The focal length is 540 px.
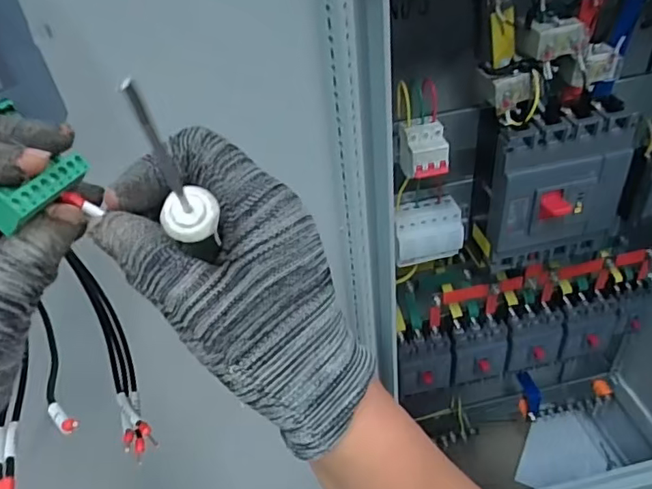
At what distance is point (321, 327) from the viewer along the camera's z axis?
20.9 cm

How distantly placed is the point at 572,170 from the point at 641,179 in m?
0.230

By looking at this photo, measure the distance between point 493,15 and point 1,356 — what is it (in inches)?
27.42

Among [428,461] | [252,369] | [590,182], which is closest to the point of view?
[252,369]

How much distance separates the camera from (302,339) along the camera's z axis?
0.204 m

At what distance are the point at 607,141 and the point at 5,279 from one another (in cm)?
80.8

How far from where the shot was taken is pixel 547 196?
82.5 centimetres

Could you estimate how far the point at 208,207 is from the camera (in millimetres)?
180

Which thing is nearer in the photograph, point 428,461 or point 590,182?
point 428,461

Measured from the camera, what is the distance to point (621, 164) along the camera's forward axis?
0.797m

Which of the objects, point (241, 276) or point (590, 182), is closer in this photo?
point (241, 276)

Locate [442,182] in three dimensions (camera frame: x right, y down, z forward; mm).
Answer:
(188, -101, 878)

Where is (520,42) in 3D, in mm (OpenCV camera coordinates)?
(256, -267, 720)

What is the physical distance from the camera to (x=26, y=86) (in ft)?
0.873

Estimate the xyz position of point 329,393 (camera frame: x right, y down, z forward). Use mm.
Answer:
(1, 57, 208)

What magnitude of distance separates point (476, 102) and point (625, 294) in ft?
1.875

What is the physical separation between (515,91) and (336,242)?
340mm

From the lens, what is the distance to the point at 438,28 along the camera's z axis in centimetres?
96.5

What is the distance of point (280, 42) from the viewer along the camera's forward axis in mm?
456

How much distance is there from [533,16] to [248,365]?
0.678m

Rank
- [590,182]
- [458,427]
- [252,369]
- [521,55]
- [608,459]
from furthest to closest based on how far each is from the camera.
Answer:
[608,459], [458,427], [590,182], [521,55], [252,369]

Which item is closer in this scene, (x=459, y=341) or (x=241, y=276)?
(x=241, y=276)

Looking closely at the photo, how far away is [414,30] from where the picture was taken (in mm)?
984
